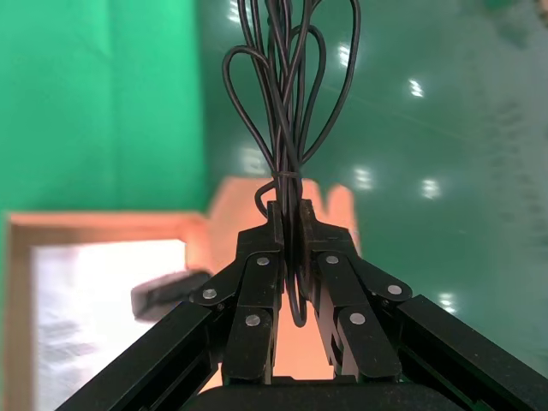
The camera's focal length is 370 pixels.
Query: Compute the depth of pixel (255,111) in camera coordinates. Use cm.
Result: 55.8 centimeters
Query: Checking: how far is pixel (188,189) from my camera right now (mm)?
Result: 463 millimeters
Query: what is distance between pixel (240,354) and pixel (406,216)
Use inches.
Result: 29.5 inches
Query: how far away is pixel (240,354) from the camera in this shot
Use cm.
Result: 7.8 centimeters
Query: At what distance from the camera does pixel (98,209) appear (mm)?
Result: 389 millimeters
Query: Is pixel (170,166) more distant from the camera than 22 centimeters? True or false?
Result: true
